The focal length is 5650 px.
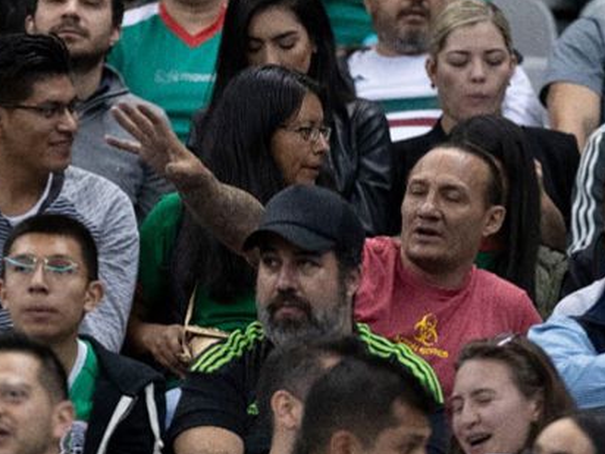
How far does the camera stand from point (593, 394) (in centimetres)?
1404

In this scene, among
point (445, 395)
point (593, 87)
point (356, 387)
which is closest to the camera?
point (356, 387)

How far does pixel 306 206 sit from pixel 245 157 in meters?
1.84

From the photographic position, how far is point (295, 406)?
12901 mm

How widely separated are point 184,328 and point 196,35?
3199 mm

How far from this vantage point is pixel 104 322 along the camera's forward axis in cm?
1555

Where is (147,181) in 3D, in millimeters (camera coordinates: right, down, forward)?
(-485, -142, 17686)

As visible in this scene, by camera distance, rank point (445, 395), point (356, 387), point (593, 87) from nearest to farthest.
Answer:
point (356, 387) → point (445, 395) → point (593, 87)

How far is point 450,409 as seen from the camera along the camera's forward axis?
1418 centimetres

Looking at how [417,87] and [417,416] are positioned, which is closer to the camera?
[417,416]

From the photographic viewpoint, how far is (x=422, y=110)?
18.8m

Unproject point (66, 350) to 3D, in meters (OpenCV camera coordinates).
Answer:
(-0.60, 0.31, 14.40)

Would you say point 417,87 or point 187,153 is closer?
point 187,153

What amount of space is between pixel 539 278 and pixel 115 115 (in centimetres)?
160

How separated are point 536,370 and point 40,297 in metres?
1.52

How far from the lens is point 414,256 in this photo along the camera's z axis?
1522 centimetres

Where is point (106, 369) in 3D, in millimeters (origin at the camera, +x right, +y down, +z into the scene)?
(-501, 364, 14454)

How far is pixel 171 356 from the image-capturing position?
15.7 meters

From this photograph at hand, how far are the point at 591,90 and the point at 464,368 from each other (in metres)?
5.44

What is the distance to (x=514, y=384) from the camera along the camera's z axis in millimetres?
13300

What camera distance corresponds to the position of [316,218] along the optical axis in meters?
14.3

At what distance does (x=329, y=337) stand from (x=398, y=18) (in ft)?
17.1
